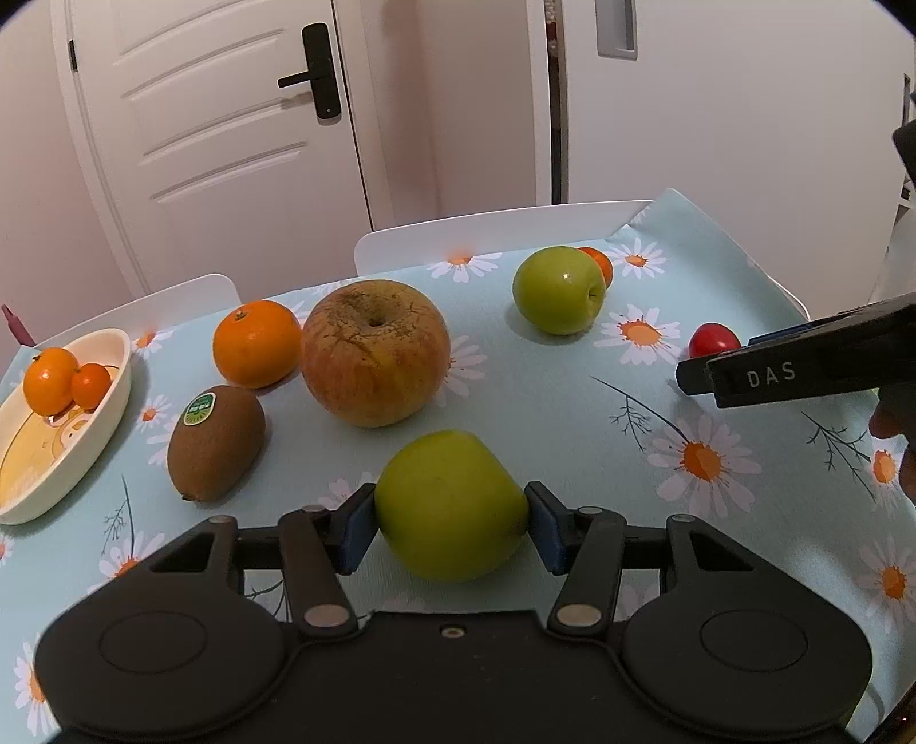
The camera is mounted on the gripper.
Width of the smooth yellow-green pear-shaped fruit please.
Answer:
About 1.7 inches
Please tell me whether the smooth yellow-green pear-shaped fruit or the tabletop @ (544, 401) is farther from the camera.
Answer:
The tabletop
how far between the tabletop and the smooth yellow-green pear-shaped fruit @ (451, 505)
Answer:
About 4.5 inches
